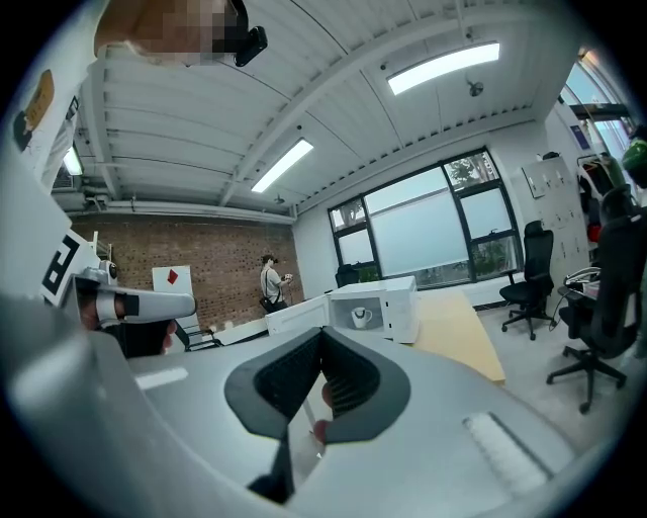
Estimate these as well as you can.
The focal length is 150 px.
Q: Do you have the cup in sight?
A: yes
